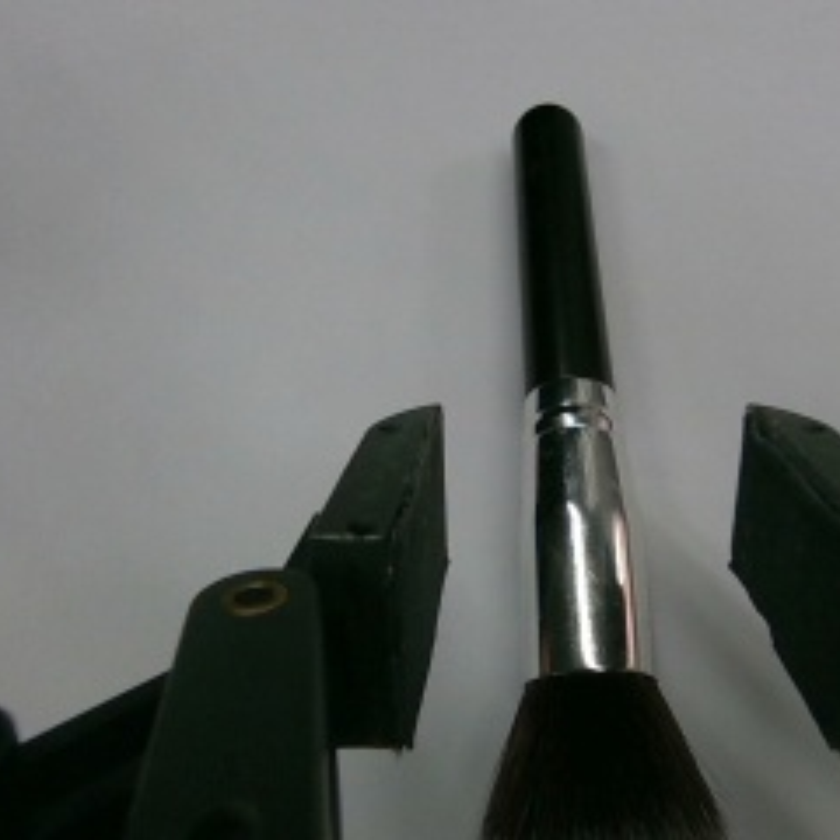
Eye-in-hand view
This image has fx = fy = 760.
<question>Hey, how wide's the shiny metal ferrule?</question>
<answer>1.6 cm</answer>
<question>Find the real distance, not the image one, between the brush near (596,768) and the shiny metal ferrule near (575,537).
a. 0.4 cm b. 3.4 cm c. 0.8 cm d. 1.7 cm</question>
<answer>b.</answer>
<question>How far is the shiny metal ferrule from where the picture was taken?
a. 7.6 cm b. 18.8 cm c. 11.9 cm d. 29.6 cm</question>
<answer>c.</answer>
